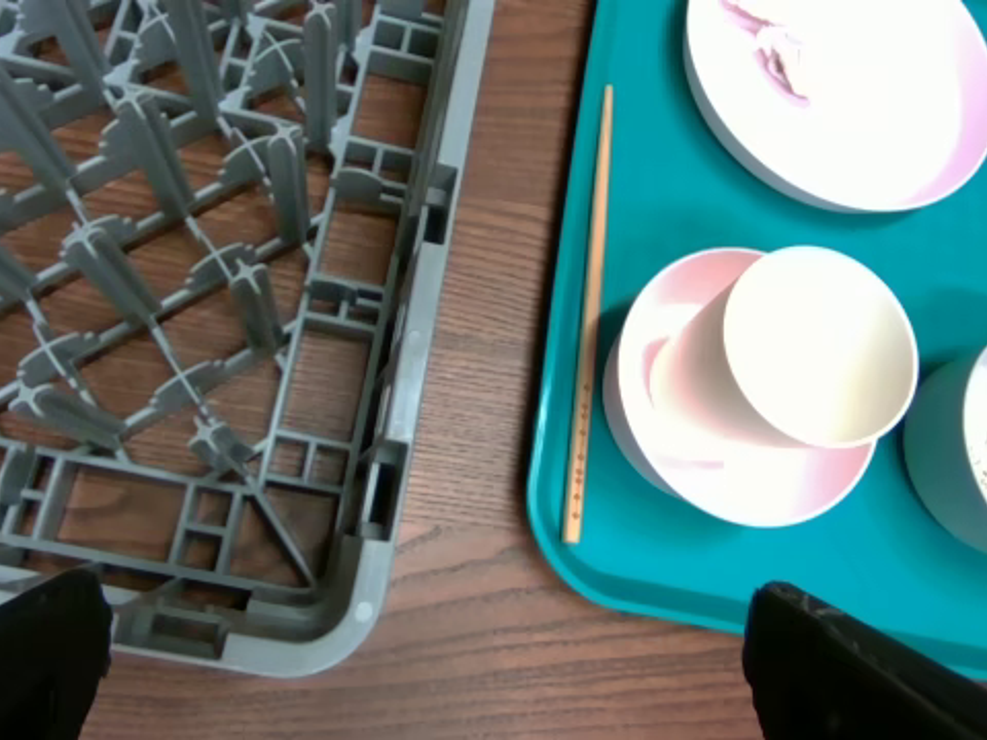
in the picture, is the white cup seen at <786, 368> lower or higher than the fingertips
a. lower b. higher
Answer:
b.
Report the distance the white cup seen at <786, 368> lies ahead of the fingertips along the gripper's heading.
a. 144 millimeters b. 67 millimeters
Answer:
a.
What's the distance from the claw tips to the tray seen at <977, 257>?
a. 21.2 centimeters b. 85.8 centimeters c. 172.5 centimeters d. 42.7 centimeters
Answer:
d.
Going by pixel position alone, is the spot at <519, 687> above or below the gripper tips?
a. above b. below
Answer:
b.
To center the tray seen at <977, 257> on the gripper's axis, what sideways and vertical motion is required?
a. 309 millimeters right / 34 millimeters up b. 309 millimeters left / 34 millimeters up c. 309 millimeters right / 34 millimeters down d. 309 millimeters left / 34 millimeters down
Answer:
c.
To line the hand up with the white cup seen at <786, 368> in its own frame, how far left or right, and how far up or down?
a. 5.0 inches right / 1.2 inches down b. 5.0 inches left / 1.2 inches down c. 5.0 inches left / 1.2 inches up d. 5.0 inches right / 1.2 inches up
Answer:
a.
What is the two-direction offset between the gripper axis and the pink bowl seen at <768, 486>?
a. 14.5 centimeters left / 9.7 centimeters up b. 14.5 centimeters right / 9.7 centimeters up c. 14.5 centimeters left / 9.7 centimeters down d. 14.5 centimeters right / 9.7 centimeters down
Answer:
d.
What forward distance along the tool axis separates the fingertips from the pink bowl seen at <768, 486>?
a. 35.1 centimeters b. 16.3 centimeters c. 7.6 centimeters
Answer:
b.
